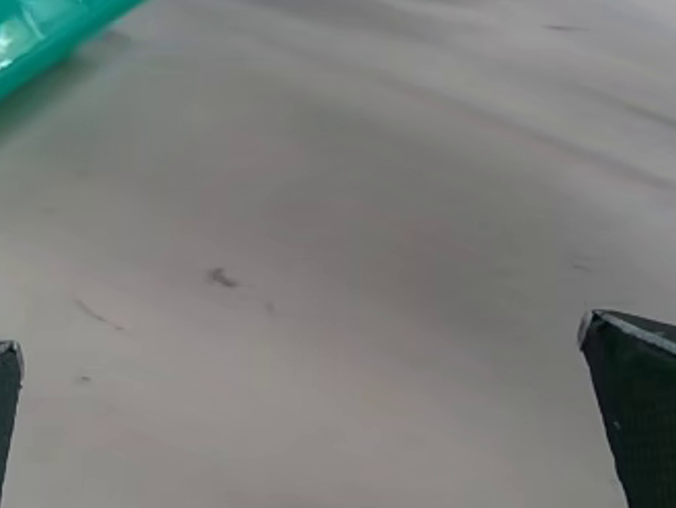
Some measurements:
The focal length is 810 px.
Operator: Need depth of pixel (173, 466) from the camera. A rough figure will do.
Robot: The distance between the lens and pixel (173, 466) is 150 millimetres.
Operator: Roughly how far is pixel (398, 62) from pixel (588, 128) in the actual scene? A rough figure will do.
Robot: The distance separating pixel (398, 62) and pixel (588, 128) is roughly 78 millimetres.
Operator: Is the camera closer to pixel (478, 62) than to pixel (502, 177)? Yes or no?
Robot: No
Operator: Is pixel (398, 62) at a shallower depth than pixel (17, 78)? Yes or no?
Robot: No
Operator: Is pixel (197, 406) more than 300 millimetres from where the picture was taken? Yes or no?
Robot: No
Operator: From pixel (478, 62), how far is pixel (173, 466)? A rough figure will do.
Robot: The vector from pixel (478, 62) to pixel (173, 466) has a length of 255 millimetres.
